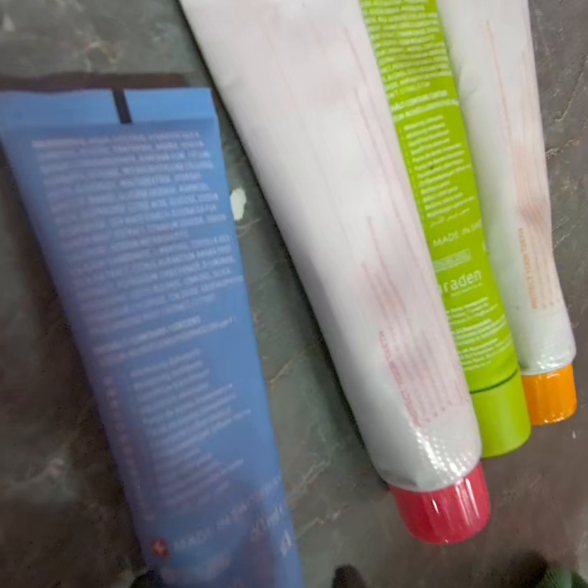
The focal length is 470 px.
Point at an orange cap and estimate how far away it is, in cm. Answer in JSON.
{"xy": [553, 399], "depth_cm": 16.9}
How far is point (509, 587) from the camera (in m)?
0.22
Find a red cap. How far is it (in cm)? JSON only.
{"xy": [445, 516], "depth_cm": 13.4}
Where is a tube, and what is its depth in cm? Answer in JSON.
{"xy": [113, 157], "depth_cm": 8.7}
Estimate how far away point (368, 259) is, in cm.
11.8
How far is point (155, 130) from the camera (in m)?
0.09
